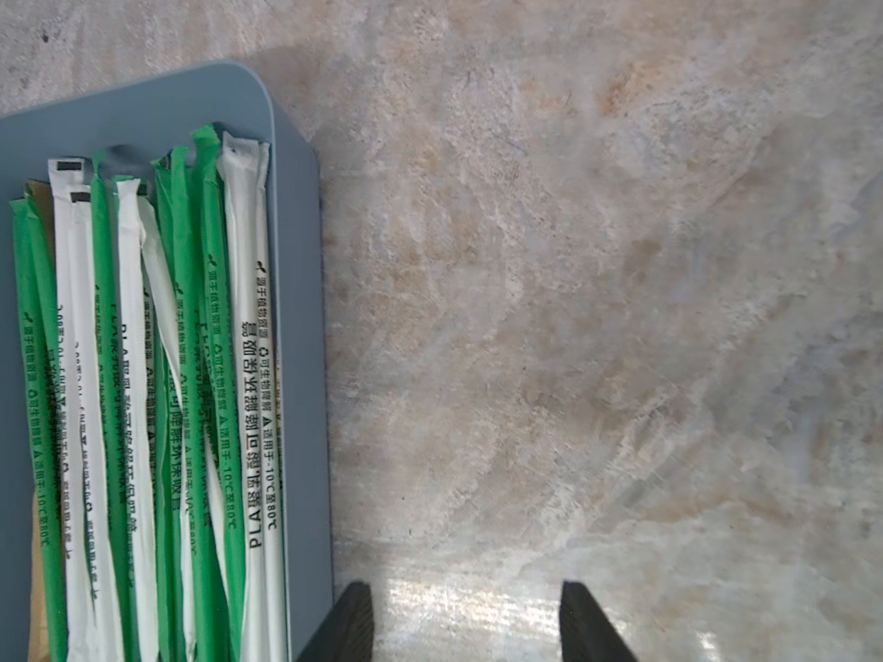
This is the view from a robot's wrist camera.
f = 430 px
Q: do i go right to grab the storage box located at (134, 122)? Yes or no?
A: no
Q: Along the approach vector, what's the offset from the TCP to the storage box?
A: approximately 0.158 m
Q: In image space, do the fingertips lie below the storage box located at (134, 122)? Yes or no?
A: yes
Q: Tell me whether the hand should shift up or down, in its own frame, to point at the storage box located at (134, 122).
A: up
